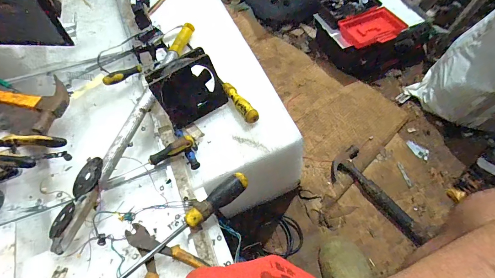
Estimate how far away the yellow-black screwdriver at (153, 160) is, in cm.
50.5
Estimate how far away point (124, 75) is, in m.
0.601
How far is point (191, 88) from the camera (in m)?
0.527
